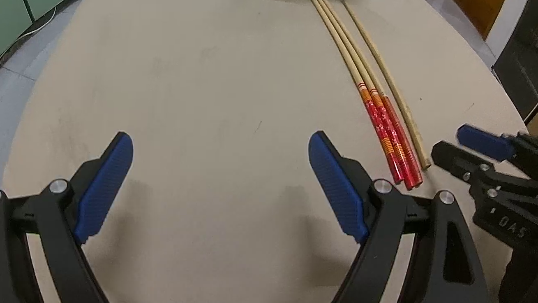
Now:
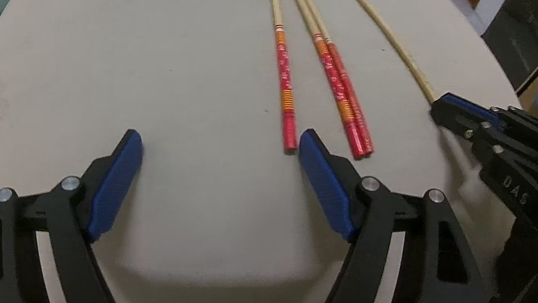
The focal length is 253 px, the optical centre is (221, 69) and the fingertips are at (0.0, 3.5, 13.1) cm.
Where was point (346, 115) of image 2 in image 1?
[389, 151]
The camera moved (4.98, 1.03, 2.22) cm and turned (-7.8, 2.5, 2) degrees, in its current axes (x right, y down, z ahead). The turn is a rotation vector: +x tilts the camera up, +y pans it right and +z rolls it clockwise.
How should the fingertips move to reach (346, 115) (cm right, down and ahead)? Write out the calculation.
Match in image 1: (389, 151)
Lens distortion: too large to triangulate
Depth: about 12.7 cm
Right of the camera: about 7.0 cm
Down from the camera: about 2.6 cm
Offset = (right, down, depth) - fingertips = (7.0, 2.6, 12.7) - (0.0, 3.5, 13.1) = (7.0, -0.9, -0.4) cm
Between the fingers? no
